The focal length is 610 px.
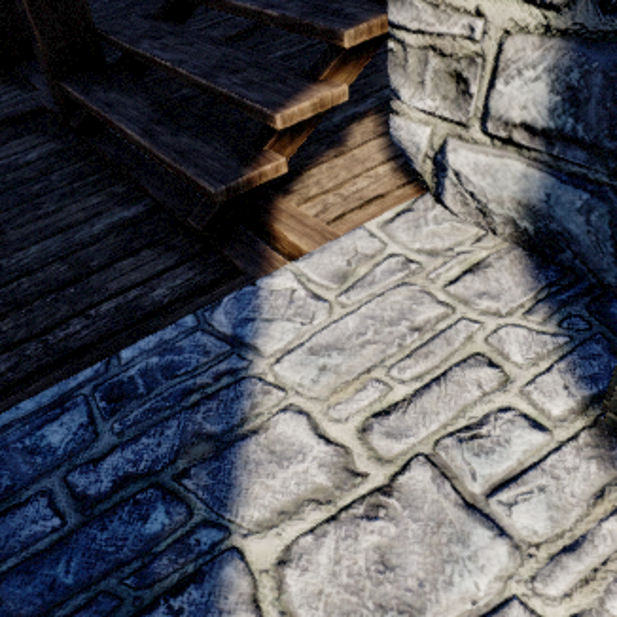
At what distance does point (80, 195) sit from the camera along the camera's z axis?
3167mm

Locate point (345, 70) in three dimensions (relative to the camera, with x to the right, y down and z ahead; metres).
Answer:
(0.14, -0.97, 2.61)

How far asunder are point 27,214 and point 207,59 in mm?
1197

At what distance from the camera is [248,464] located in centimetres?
170

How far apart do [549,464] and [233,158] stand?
166 cm

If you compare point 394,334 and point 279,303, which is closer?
point 394,334

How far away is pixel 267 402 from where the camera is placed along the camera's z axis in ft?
6.16

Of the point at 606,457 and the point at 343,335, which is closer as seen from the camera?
the point at 606,457

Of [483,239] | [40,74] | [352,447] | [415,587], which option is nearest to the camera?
[415,587]

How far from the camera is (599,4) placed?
172 centimetres

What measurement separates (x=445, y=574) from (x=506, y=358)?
748 mm

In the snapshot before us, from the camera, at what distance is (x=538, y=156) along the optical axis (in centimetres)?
208

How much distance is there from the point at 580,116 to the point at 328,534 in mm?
1410

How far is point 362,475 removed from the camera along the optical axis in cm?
164

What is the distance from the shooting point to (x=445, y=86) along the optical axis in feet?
7.44

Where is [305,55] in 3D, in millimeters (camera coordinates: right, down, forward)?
(-38, -1715, 4319)

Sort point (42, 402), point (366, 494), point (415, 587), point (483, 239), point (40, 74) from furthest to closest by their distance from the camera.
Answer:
point (40, 74) > point (483, 239) > point (42, 402) > point (366, 494) > point (415, 587)

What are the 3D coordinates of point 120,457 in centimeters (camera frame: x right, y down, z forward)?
(-57, 45, 176)

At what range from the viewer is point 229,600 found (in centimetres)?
140

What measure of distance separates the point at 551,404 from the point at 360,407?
0.54 meters

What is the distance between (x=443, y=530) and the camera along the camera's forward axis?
150 centimetres

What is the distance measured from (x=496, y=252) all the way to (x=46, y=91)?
11.7 ft

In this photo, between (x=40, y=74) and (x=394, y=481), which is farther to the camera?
(x=40, y=74)
